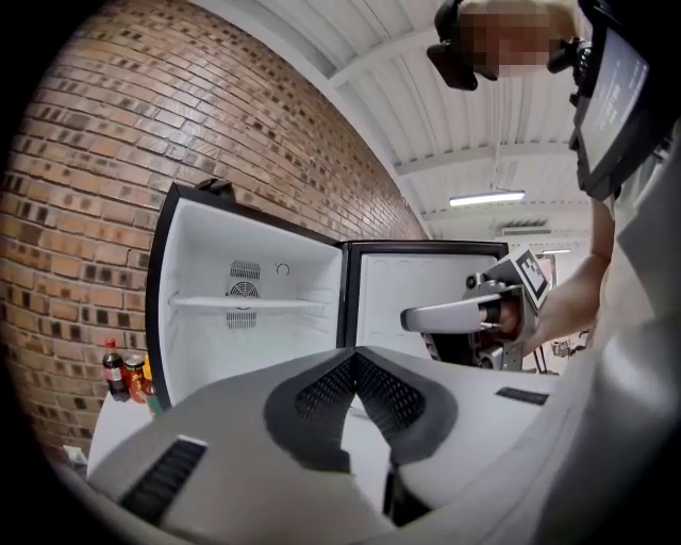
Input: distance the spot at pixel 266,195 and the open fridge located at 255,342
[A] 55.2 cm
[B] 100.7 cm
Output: [A] 55.2 cm
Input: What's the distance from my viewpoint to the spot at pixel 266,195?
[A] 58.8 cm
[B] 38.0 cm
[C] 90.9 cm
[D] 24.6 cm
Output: [A] 58.8 cm
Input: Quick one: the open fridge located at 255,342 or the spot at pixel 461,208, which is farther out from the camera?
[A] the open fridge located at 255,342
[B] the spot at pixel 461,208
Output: [B] the spot at pixel 461,208
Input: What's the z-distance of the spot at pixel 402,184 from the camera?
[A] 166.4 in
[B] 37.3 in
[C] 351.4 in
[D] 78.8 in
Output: [D] 78.8 in
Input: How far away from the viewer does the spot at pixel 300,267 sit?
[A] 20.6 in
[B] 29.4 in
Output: [A] 20.6 in
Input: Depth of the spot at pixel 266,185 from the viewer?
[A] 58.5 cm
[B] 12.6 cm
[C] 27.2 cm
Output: [A] 58.5 cm
